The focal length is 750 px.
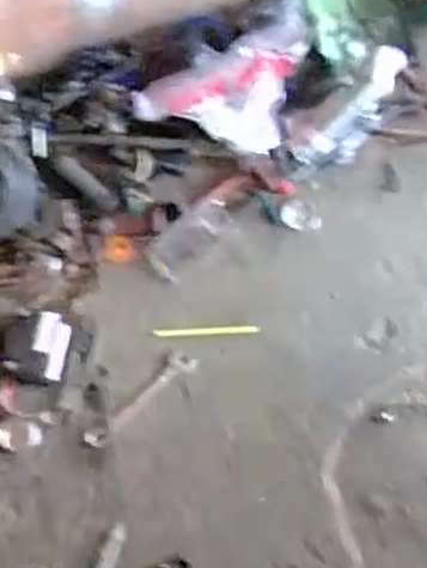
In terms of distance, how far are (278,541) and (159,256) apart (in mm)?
530

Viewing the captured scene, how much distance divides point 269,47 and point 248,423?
63.8 centimetres

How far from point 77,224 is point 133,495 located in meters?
0.479

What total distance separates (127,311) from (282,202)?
1.115ft

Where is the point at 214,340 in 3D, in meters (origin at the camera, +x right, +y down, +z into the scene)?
(0.002, 0.098, 1.301)

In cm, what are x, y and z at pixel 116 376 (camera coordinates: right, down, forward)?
(-16.6, 15.8, 128.3)

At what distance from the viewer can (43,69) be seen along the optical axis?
1.328 meters

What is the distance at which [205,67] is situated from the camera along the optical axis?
1.285 m

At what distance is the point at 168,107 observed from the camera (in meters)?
1.319

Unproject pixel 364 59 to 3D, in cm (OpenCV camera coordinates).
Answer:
(26.3, -39.1, 134.4)

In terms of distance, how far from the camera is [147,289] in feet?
4.385

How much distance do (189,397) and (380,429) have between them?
1.080ft

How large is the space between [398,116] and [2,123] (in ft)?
2.262

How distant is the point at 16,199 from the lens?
128.0cm

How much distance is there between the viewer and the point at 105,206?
4.376 ft

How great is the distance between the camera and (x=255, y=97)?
1283mm

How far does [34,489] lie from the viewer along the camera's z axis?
1.248 m

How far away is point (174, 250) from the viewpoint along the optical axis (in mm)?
1351
